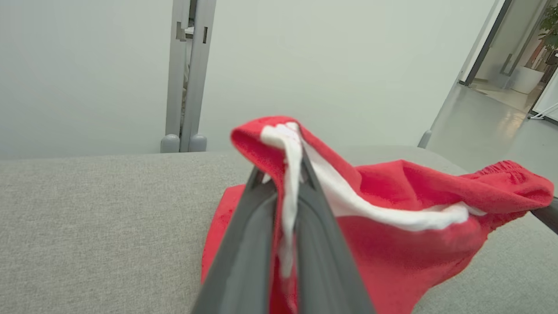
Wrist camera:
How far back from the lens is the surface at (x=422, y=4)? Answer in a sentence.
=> The distance between the lens and the surface at (x=422, y=4) is 788 mm.
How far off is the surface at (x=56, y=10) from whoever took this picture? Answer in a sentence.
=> The camera depth at the surface at (x=56, y=10) is 445 mm.
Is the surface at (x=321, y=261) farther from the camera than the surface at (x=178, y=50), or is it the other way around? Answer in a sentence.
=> Of the surface at (x=321, y=261) and the surface at (x=178, y=50), the more distant from the viewpoint is the surface at (x=178, y=50).
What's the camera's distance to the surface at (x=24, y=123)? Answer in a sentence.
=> The surface at (x=24, y=123) has a depth from the camera of 522 mm.
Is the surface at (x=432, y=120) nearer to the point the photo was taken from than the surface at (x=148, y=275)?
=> no
